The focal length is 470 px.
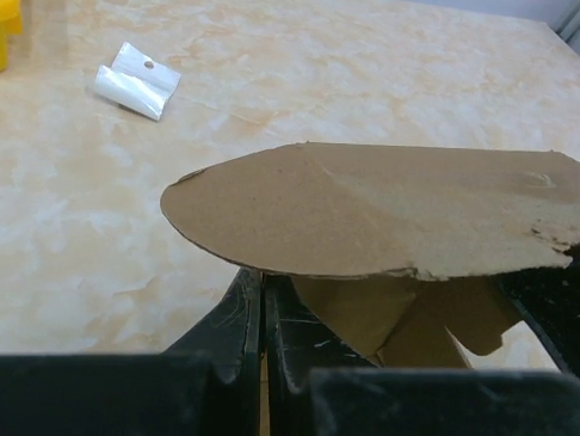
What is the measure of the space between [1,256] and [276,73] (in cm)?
28.3

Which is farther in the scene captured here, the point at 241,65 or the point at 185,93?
the point at 241,65

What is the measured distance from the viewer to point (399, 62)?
1.691ft

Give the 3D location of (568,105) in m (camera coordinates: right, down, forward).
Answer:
(0.334, -0.135, 0.576)

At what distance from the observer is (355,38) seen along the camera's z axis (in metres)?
0.520

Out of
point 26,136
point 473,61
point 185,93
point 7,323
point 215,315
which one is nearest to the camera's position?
point 215,315

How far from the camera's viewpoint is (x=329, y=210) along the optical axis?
0.337ft

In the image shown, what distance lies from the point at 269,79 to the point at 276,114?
0.048m

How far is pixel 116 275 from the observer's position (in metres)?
0.262

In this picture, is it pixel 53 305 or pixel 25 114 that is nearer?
pixel 53 305

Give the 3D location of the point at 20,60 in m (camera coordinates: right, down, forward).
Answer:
(-0.207, -0.121, 0.342)

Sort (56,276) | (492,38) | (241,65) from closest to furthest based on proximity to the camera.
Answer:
(56,276)
(241,65)
(492,38)

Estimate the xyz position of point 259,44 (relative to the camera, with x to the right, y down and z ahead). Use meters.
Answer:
(-0.030, -0.170, 0.455)

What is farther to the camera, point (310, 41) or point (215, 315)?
point (310, 41)

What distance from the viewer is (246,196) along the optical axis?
10.9 centimetres

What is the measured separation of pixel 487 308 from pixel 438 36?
489 millimetres

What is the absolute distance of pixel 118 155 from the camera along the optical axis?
31.5cm

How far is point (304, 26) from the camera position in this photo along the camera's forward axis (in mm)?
504

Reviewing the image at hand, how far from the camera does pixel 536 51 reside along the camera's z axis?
0.653 meters

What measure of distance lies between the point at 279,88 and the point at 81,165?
0.634 ft

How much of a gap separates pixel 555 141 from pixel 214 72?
369 mm

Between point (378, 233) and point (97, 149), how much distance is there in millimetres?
268

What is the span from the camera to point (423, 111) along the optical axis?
468 millimetres
